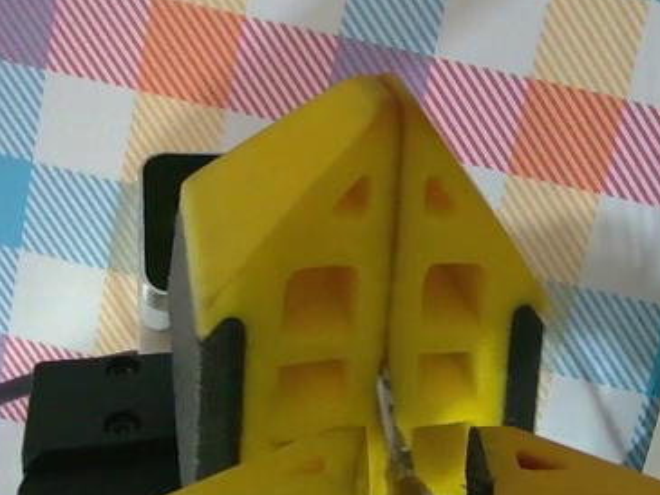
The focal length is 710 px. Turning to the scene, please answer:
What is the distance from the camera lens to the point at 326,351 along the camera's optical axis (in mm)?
95

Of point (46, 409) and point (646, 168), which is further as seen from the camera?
point (646, 168)

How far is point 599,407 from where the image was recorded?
65.4 centimetres

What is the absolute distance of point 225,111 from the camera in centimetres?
65.8

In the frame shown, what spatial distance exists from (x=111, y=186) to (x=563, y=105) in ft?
1.391

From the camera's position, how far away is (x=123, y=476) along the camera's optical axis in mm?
137

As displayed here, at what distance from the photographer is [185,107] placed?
663mm

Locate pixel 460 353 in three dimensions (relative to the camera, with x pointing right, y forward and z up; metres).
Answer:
(0.019, 0.102, -0.015)

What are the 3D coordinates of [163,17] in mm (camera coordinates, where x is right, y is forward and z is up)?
(-150, 650, 209)

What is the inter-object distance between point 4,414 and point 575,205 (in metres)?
0.592

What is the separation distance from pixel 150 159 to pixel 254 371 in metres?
0.109

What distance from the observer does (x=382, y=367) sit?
0.100 metres

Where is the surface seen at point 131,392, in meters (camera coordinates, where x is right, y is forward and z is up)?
(-0.039, 0.147, -0.028)

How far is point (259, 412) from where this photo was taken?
0.095 metres

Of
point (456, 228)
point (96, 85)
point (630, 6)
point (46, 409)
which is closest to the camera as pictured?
point (456, 228)

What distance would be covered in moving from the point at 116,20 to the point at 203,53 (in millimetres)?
85

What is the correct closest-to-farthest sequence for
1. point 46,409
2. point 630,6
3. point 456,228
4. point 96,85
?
point 456,228
point 46,409
point 630,6
point 96,85

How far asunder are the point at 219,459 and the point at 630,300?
1.997ft

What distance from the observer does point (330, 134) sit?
93mm

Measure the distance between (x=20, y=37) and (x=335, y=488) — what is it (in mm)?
700

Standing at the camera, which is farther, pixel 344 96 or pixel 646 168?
pixel 646 168

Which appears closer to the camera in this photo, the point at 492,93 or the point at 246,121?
the point at 492,93

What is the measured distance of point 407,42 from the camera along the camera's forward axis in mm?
619
